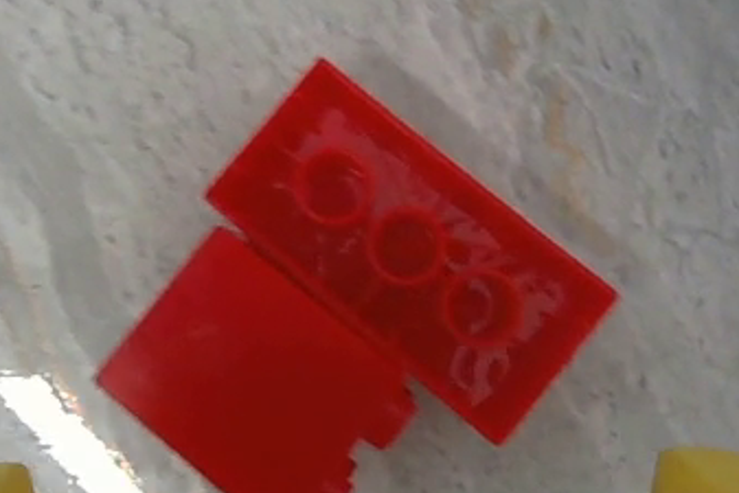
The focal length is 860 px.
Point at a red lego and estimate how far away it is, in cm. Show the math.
Location: (387, 270)
Edge pixels: (219, 488), (468, 176)
Span in pixels = sqrt((468 - 219)**2 + (488 - 176)**2) = 399 px
Actual span ~ 6.3 cm
Distance from the camera = focal length * actual span / span in pixels = 860 * 6.3 / 399 = 13.6 cm
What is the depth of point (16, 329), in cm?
16.7
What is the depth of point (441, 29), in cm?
16.9
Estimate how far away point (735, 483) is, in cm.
8.0
